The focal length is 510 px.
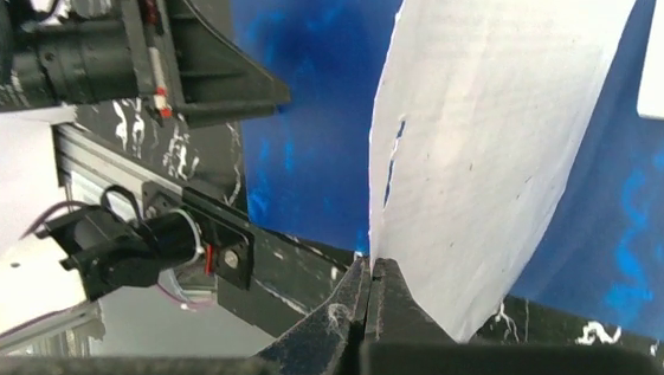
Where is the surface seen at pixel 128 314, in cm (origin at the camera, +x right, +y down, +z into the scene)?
(-29.9, 18.9, 79.9)

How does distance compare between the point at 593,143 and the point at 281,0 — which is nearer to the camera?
the point at 593,143

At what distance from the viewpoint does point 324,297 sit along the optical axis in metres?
0.512

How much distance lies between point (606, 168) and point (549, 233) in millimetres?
59

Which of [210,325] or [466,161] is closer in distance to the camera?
[466,161]

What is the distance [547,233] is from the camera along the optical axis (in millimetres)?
338

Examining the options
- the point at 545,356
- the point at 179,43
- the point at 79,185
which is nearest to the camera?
the point at 545,356

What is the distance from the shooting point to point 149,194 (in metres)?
0.679

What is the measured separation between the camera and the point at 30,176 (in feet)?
2.614

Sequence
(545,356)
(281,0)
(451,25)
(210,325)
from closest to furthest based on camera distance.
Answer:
(545,356) → (451,25) → (281,0) → (210,325)

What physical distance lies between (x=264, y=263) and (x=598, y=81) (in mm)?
384

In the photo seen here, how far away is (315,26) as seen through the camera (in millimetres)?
440

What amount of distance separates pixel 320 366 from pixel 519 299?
13.12 inches

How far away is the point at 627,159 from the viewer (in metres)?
0.296

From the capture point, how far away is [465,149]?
186mm

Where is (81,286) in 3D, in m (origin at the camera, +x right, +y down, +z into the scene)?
(-0.232, 0.094, 0.508)

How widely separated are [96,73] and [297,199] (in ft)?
0.648

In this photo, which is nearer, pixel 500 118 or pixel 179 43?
pixel 500 118

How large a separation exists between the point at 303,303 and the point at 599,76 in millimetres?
360

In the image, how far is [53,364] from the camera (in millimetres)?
35

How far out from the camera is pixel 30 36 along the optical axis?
0.370m

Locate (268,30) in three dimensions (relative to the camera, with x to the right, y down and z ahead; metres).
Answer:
(-0.055, -0.141, 0.479)

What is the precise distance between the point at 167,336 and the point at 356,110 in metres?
0.477
